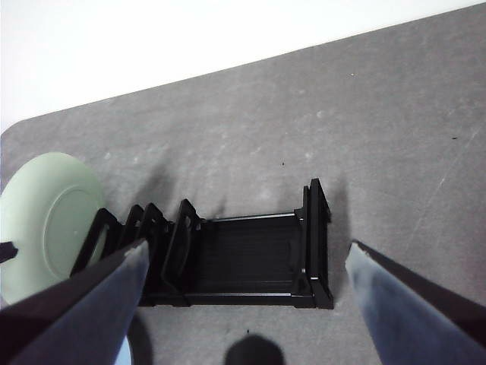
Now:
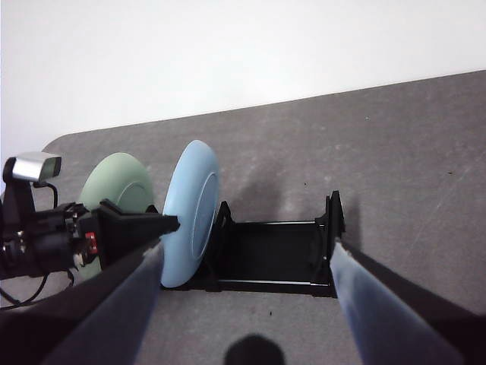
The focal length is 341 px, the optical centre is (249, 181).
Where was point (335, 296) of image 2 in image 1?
[322, 306]
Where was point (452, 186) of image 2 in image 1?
[457, 156]
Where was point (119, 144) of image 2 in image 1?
[76, 129]
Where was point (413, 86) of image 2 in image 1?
[405, 29]
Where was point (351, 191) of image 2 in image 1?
[336, 169]
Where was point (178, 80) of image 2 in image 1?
[131, 47]
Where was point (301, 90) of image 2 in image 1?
[274, 46]
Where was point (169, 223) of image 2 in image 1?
moved
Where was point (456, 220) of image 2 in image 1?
[463, 200]
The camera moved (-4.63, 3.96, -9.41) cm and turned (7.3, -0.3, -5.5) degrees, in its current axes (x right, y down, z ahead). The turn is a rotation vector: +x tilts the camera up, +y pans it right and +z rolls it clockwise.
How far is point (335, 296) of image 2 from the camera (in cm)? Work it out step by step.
Same point in image 1: (322, 306)
Lens distortion: small
With the camera's turn undone = (322, 306) rotated by (-7.3, 0.3, 5.5) degrees = (313, 365)
Disparity in y = 365 - 296 = 69 px
Pixels from centre = 365 - 181 = 184 px
Depth = (focal length * move down - pixels from centre * move ahead) / disparity = (341 * 3.96 - 184 * (-9.41)) / 69 = (1350.36 - (-1731.44)) / 69 = 3081.8 / 69 = 44.7 cm
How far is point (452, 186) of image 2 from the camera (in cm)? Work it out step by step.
Same point in image 1: (457, 156)
Lens distortion: small
With the camera's turn undone = (457, 156) rotated by (-7.3, 0.3, 5.5) degrees = (459, 220)
Disparity in y = 220 - 186 = 34 px
Pixels from centre = 220 - 181 = 39 px
Depth = (focal length * move down - pixels from centre * move ahead) / disparity = (341 * 3.96 - 39 * (-9.41)) / 34 = (1350.36 - (-366.99)) / 34 = 1717.35 / 34 = 50.5 cm
